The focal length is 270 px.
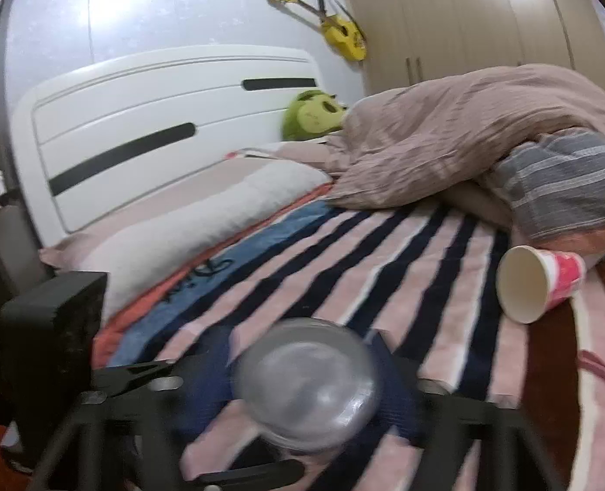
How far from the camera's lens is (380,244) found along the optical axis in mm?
428

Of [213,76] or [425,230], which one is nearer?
[425,230]

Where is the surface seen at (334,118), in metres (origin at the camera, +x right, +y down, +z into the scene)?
(0.150, -0.595, 1.140)

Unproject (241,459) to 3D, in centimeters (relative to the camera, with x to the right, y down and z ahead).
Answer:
(-5.0, 17.6, 16.3)

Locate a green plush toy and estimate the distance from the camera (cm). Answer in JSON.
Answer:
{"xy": [311, 114], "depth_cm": 108.7}

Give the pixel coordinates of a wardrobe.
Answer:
[470,25]

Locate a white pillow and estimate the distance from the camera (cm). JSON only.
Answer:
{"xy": [210, 216], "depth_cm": 46.1}

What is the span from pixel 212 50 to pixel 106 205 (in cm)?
72.3

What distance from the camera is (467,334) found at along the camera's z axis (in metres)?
0.23

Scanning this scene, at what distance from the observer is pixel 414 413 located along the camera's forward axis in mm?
62

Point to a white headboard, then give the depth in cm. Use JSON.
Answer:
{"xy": [166, 143], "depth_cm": 74.7}

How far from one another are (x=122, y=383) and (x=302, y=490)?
153mm

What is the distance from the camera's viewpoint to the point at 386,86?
5.896 feet

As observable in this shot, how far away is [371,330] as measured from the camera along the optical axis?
0.867 feet

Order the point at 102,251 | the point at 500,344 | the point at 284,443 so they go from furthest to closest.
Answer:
1. the point at 102,251
2. the point at 500,344
3. the point at 284,443

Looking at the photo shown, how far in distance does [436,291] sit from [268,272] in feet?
0.79

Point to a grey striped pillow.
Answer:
(570, 190)

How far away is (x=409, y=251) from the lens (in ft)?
1.30

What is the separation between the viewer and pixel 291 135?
1.12 m

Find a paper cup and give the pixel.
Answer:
(535,281)

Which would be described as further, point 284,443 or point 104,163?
point 104,163

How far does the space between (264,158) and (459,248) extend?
2.034ft

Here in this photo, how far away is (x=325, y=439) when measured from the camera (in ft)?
0.25
